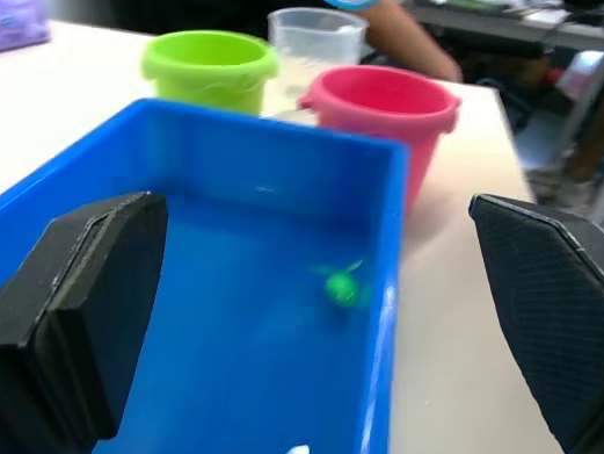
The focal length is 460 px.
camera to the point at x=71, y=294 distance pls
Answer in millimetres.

Roughly 58mm

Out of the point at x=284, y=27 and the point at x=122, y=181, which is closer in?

The point at x=122, y=181

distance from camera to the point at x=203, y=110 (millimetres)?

Roughly 313mm

